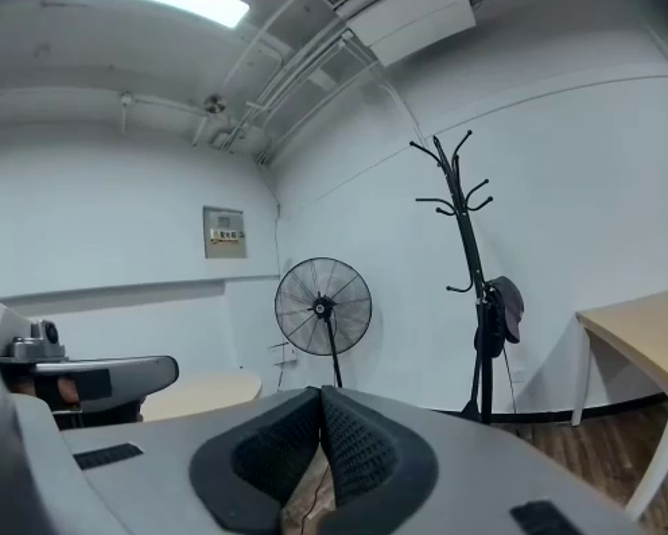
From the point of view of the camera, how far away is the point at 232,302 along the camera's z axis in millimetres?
2008

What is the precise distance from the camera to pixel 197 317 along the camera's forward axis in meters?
1.74

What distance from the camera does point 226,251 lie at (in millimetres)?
2031

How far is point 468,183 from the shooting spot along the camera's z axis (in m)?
1.31

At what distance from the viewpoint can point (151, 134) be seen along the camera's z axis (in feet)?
5.12

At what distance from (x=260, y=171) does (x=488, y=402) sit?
10.457 ft

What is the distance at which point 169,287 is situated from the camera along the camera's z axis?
5.264ft

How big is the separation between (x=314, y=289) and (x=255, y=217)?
1314mm

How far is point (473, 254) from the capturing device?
0.82m

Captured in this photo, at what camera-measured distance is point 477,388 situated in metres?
0.70

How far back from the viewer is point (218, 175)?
212.3 centimetres

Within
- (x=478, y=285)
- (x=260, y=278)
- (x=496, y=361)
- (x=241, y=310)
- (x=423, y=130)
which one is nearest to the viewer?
(x=478, y=285)

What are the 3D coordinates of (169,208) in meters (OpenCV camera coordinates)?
(-1.608, -0.622, 1.642)

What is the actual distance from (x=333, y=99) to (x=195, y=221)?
6.536 feet

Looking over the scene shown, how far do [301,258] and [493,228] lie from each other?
1.89 metres

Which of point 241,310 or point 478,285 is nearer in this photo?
point 478,285

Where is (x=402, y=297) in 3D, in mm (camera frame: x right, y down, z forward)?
(563, 239, 1639)

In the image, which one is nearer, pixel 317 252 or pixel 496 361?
pixel 496 361

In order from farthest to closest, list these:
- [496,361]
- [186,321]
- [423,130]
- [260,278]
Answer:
1. [260,278]
2. [186,321]
3. [423,130]
4. [496,361]

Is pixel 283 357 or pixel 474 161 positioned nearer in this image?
pixel 474 161

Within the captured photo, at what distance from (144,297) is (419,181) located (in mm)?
2578

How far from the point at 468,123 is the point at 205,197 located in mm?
2533

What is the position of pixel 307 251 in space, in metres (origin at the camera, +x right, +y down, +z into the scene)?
(-0.297, -0.186, 2.313)
